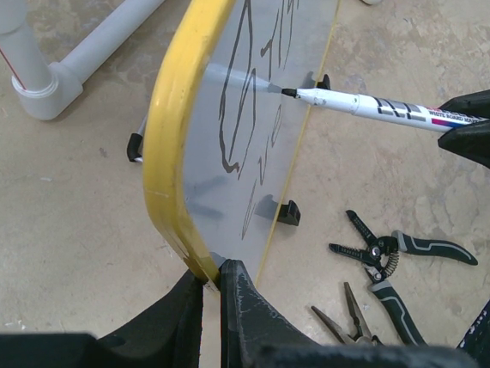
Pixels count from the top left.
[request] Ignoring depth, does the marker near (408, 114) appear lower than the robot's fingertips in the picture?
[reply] No.
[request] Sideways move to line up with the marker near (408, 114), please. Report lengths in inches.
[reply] Roughly 3.5 in to the right.
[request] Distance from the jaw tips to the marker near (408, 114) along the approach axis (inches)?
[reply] Roughly 2.7 in.
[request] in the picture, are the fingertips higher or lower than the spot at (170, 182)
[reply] The fingertips are lower in the picture.
